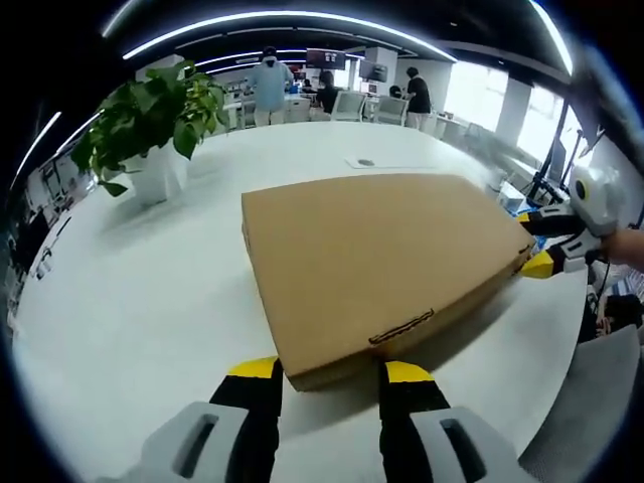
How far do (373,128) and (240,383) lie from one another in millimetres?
1026

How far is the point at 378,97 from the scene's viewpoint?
7.535 feet

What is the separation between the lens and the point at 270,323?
0.314 feet

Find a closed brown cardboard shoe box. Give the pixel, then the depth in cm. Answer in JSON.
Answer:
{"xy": [372, 262], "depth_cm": 12.3}

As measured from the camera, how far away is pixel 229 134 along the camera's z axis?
2.255ft

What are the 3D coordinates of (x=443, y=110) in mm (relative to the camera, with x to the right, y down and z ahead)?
(2565, -3532, 3444)

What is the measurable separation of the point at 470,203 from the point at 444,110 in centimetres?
533.2

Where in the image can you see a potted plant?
(152, 121)

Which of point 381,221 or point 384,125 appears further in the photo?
point 384,125

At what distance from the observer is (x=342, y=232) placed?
0.453 feet

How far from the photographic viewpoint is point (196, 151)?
0.56 meters

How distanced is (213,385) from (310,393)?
0.09m

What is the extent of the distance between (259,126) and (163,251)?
263.1 cm

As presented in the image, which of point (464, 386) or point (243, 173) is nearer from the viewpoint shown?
point (464, 386)

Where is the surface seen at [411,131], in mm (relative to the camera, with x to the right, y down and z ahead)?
(419, -700, 913)

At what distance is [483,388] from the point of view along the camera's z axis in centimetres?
14.5

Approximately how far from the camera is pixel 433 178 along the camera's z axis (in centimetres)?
21.7

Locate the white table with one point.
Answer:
(130, 302)

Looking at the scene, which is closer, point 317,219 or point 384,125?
point 317,219

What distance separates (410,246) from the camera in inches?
5.34
